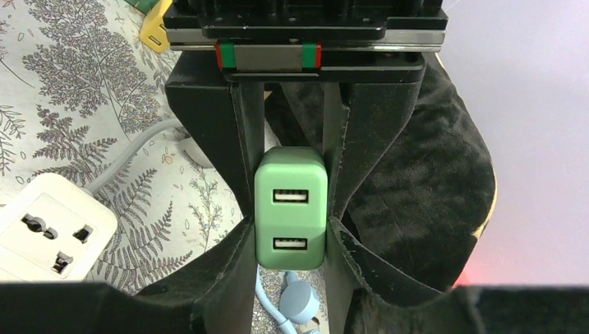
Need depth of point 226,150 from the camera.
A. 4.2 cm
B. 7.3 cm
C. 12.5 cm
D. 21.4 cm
C
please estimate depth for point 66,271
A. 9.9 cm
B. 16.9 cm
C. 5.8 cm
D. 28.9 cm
B
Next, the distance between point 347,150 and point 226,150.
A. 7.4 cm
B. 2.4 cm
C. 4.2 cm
C
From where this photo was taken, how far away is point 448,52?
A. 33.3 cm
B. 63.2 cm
B
